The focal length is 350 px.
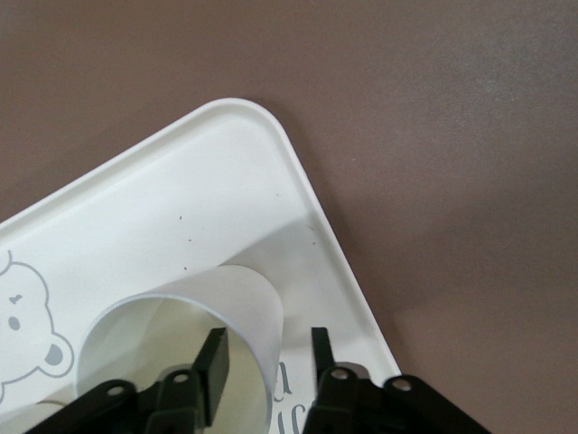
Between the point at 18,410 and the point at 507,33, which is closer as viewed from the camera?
the point at 507,33

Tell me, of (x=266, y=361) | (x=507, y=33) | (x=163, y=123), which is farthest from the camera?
(x=163, y=123)

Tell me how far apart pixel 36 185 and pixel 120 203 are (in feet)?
0.200

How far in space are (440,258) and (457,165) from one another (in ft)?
0.164

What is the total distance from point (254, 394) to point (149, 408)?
2.76 inches

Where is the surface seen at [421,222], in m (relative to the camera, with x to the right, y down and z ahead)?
(0.070, 0.002, 0.189)

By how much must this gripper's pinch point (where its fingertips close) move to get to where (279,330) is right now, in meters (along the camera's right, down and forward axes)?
(0.005, -0.004, 0.011)

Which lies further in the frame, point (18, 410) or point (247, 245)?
point (18, 410)

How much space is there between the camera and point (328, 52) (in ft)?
0.611

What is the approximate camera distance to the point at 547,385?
18.8 centimetres

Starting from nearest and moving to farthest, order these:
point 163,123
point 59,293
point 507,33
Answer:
point 507,33
point 163,123
point 59,293

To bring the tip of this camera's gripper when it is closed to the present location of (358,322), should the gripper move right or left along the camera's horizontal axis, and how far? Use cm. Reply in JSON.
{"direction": "right", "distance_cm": 4.9}

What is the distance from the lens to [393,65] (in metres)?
0.182

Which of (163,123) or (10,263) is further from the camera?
(10,263)

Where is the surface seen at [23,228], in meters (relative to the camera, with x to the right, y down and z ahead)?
(-0.175, 0.006, 0.226)

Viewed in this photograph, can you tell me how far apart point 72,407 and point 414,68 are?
201 mm

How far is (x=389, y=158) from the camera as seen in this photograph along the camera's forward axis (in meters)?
0.188

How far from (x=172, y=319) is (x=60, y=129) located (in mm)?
137

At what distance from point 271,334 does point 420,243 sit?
94 mm

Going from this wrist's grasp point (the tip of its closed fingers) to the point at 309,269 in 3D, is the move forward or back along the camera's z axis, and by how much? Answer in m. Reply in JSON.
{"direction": "forward", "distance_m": 0.035}

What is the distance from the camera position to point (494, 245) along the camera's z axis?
7.25 inches

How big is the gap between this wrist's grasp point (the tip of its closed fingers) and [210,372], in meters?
0.042

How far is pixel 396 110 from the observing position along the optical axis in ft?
0.605

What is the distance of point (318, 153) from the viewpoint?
0.634 feet

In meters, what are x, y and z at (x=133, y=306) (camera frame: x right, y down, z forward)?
(-0.073, 0.041, 0.161)

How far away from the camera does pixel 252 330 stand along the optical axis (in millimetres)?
138

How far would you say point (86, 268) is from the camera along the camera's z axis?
224 mm
